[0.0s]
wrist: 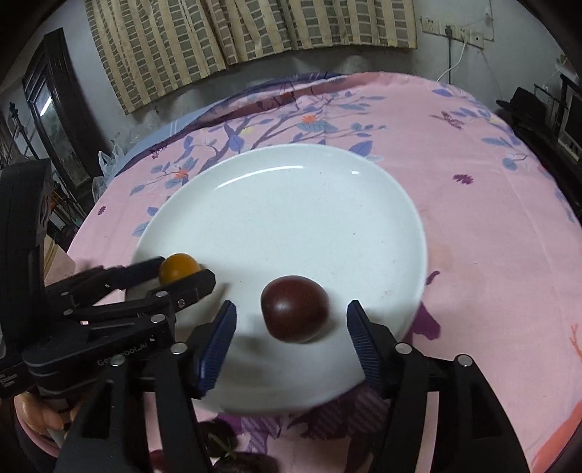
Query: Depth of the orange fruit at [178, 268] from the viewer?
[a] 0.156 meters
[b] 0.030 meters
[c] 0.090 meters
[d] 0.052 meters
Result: a
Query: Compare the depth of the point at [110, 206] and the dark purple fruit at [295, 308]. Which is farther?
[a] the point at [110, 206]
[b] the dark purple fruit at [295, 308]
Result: a
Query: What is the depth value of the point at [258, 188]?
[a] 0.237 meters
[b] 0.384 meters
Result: a
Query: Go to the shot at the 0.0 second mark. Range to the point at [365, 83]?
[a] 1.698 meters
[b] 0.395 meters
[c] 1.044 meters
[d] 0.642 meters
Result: b
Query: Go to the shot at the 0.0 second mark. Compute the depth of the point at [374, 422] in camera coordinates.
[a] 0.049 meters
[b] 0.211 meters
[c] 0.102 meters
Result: c
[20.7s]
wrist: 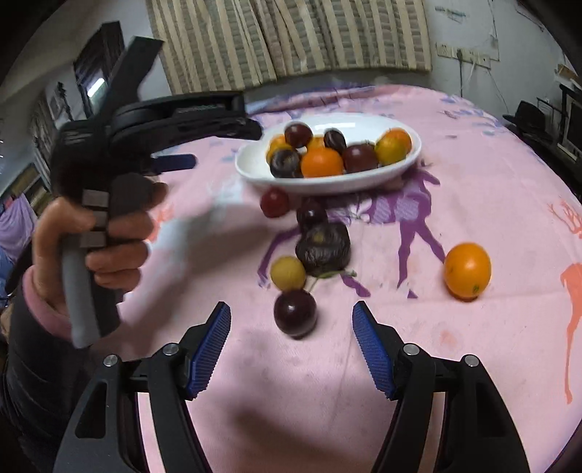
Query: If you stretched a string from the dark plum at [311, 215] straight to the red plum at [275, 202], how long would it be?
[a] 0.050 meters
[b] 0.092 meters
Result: a
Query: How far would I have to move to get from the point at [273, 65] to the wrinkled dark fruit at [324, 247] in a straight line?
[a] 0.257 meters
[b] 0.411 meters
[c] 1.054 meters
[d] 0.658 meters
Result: c
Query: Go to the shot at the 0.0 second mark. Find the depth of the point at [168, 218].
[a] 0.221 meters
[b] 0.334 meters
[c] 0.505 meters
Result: a
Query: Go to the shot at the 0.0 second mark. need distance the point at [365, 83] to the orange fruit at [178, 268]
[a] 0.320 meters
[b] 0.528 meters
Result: b
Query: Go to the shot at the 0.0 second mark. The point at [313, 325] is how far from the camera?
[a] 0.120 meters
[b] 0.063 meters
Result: a
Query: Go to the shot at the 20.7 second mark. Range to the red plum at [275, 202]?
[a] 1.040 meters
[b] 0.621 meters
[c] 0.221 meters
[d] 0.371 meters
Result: c
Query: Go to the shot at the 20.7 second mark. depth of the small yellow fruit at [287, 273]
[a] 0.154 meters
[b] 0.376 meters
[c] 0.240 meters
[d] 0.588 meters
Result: a
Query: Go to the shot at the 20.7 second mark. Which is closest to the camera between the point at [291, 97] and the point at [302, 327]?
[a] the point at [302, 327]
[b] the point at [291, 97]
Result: a
